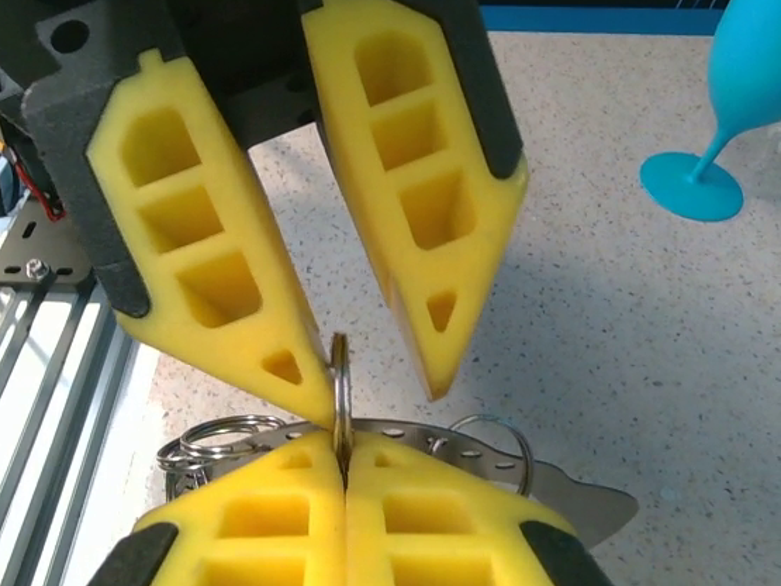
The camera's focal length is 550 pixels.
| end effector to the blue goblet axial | 26.8 cm |
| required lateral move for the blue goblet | right |
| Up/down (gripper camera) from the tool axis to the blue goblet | up |
